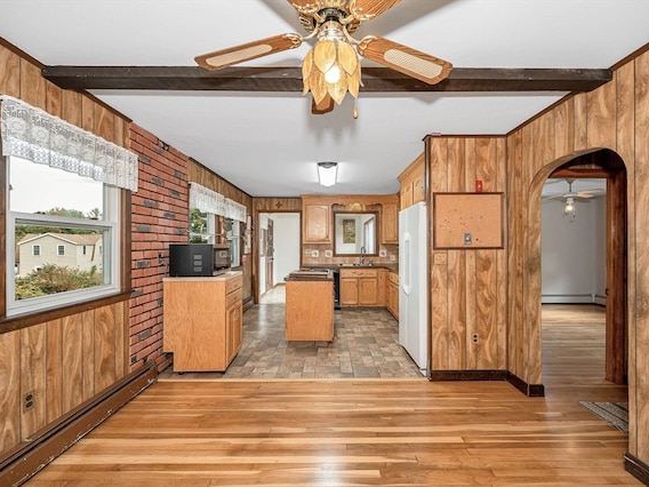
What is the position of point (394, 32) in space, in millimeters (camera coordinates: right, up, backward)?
(365, 1090, -1807)

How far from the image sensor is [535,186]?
2.99 meters

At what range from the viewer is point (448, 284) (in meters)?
3.37

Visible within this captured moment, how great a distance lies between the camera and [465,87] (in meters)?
2.24

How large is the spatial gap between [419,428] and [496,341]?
4.40 feet

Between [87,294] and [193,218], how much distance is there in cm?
214

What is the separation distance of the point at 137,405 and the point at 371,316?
4.28 metres

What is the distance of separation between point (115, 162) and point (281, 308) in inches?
194

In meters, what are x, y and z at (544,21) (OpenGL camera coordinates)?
(1.08, 1.09, -1.69)

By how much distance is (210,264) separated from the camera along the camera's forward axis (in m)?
3.55

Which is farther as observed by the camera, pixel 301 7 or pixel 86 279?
pixel 86 279

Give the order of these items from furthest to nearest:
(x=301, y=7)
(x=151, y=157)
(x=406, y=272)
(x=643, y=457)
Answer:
(x=406, y=272)
(x=151, y=157)
(x=643, y=457)
(x=301, y=7)

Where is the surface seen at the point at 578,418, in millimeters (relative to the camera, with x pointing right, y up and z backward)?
(1939, -1337, -2628)

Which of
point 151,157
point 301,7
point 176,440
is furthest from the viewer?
point 151,157

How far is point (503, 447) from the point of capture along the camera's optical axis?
226cm

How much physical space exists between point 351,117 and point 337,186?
3.46m

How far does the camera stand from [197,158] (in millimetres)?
4406

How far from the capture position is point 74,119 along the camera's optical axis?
8.15 ft

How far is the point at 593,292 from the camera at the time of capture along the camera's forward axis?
7584 millimetres

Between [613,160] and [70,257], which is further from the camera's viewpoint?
[613,160]

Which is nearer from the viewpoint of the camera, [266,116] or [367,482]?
[367,482]

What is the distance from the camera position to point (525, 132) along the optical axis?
3057mm

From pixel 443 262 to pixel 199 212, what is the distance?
3.30 meters
